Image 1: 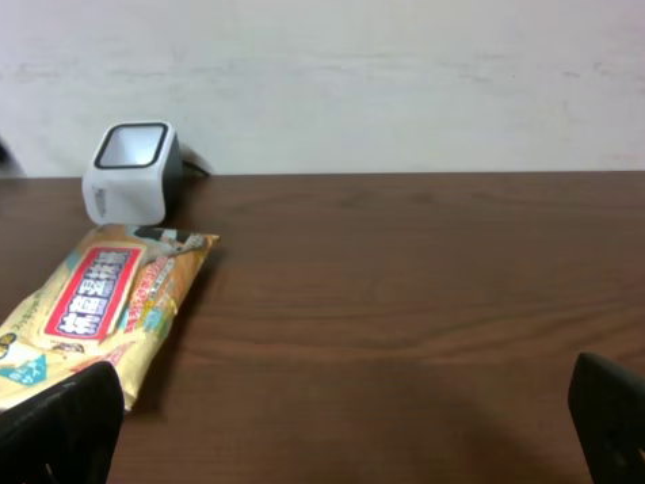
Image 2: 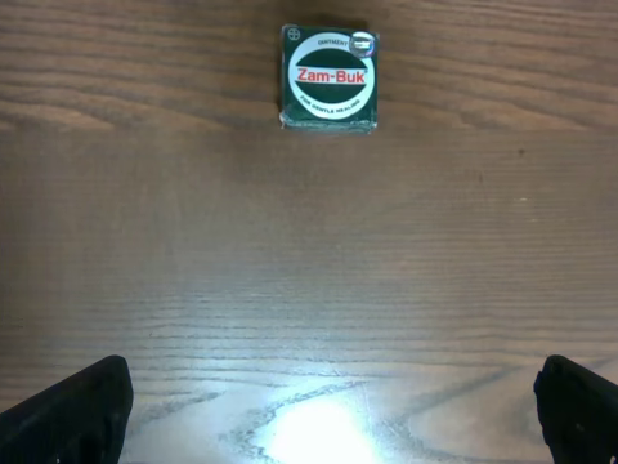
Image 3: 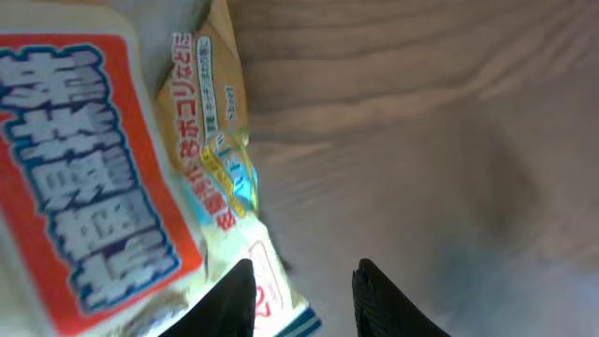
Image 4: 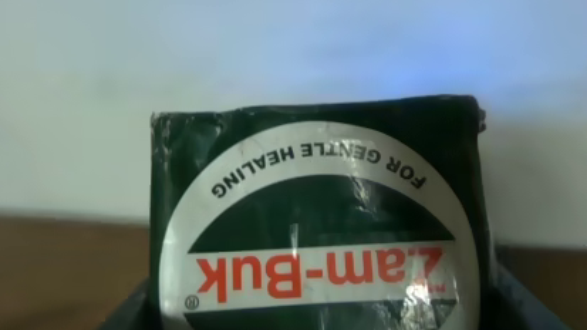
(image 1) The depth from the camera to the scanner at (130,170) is 49 cm.
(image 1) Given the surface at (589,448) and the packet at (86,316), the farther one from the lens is the packet at (86,316).
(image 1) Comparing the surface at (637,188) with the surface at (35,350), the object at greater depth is the surface at (637,188).
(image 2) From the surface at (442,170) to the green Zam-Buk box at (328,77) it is 11 cm.
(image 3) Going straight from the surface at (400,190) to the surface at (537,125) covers 18 cm.
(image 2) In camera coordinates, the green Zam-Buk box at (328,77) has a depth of 27 cm.
